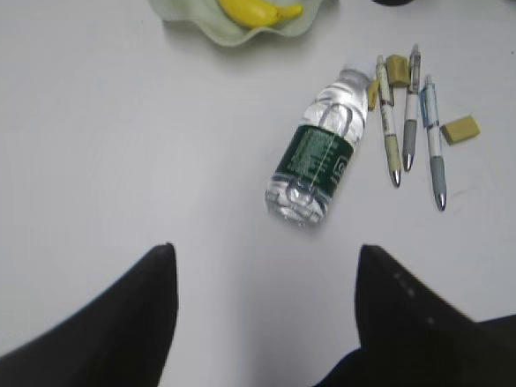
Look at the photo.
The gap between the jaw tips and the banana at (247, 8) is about 37.3 cm.
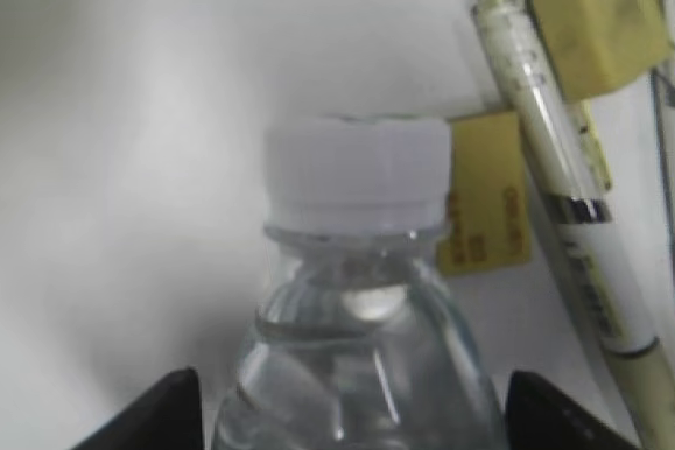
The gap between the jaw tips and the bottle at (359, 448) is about 1.7 cm.
